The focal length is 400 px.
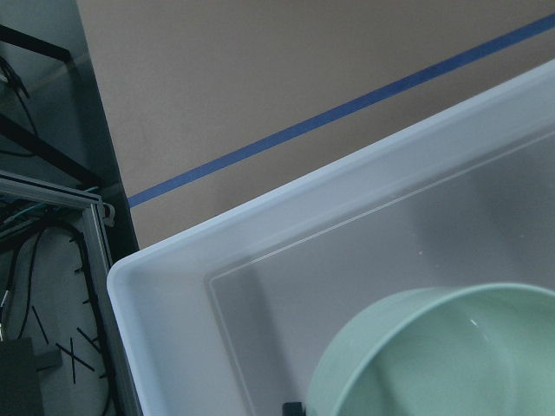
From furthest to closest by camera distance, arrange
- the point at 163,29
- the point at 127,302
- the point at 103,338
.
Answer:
the point at 103,338 → the point at 163,29 → the point at 127,302

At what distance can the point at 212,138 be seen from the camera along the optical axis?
0.348m

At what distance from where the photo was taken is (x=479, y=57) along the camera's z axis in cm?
29.5

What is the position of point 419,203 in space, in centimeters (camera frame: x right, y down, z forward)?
(10.2, -0.5, 29.2)

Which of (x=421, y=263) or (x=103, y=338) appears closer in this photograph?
(x=421, y=263)

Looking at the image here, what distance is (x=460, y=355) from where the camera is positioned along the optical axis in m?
0.207

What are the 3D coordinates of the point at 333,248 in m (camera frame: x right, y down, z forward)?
(0.042, 0.029, 0.305)

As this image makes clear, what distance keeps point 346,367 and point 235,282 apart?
169mm

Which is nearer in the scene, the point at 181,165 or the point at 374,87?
the point at 374,87

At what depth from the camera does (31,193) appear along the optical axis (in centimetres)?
97.3

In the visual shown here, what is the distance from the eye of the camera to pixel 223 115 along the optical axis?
1.144ft

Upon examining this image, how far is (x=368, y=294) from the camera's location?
0.292 meters

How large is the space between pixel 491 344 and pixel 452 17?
0.780ft

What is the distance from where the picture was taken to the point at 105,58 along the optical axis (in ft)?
1.298

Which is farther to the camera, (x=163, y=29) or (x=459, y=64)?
(x=163, y=29)

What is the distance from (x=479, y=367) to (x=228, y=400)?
0.592 feet

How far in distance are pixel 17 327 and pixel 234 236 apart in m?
1.170

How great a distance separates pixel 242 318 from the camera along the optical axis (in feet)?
1.038

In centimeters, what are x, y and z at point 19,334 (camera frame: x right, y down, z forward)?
(-72.7, 35.1, 112.9)

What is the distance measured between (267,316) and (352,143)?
14.9 cm

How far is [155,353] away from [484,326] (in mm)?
184

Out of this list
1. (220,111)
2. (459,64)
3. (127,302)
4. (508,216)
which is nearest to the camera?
(127,302)

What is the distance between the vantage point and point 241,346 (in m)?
0.313
